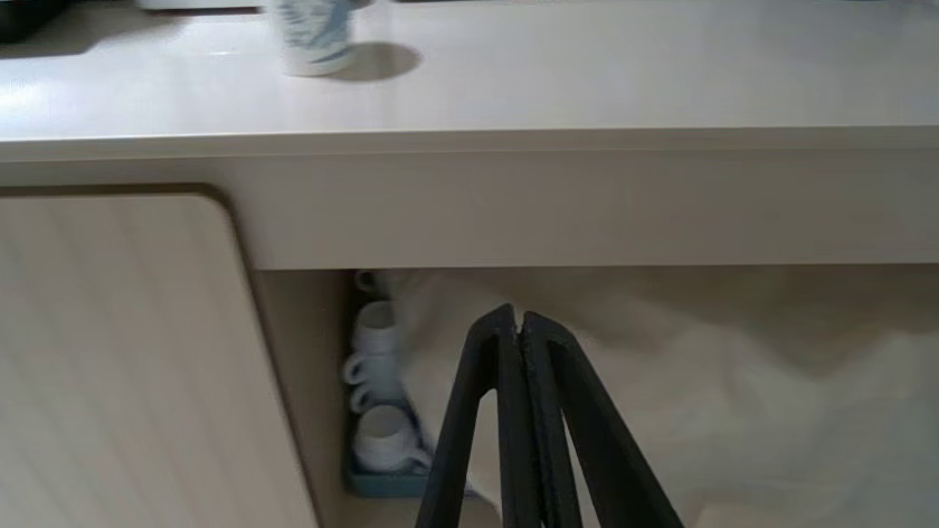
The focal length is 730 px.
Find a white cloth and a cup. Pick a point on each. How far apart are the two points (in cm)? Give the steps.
White cloth: at (850, 398), depth ~ 70.5 cm
Cup: at (388, 449), depth ~ 79.6 cm
Difference in the image plane ~ 46.3 cm
Depth difference = 79.6 - 70.5 = 9.1 cm
Straight-line distance = sqrt(difference in the image plane**2 + depth difference**2) = sqrt(46.3**2 + 9.1**2) = 47.2 cm
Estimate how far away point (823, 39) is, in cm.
52.1
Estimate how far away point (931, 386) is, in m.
0.70
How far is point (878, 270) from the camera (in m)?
0.76
